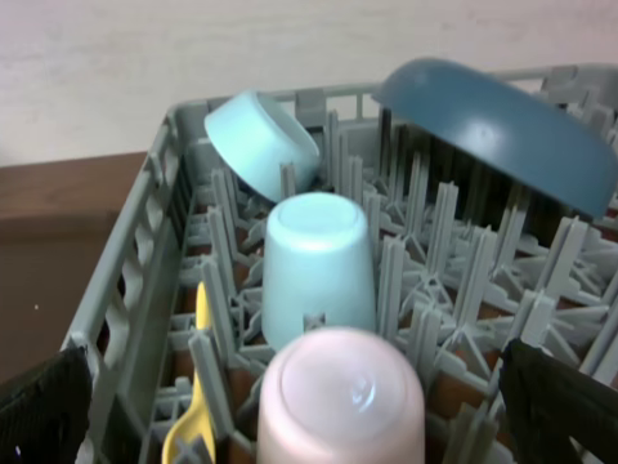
<question>Quick one: depth of the surface at (184, 125) in mm? A rough figure will do. Leave out the unit.</question>
<answer>440</answer>
<question>Figure out whether the surface at (7, 255) or the surface at (357, 273) is nearer the camera.</question>
<answer>surface at (357, 273)</answer>
<question>what is distance of the surface at (304, 57) to the camera
[mm] A rough figure will do. Leave out the unit.</question>
<answer>553</answer>
